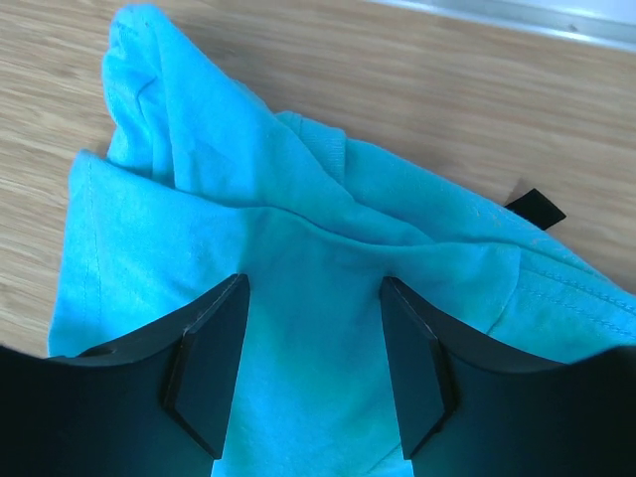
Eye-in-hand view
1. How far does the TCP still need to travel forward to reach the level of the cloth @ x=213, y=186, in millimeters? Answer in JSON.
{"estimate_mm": 29}
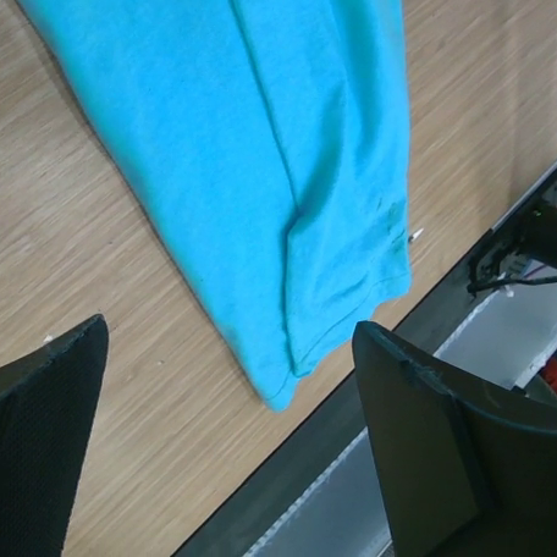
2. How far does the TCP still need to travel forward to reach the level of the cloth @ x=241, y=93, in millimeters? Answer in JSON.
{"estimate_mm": 139}
